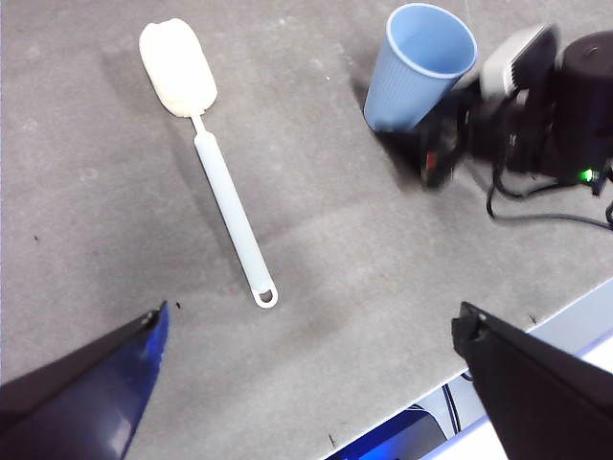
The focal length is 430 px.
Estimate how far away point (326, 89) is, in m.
0.47
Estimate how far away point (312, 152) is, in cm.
43.4
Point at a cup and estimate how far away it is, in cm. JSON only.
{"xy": [417, 71], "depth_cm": 36.6}
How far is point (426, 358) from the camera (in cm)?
37.2
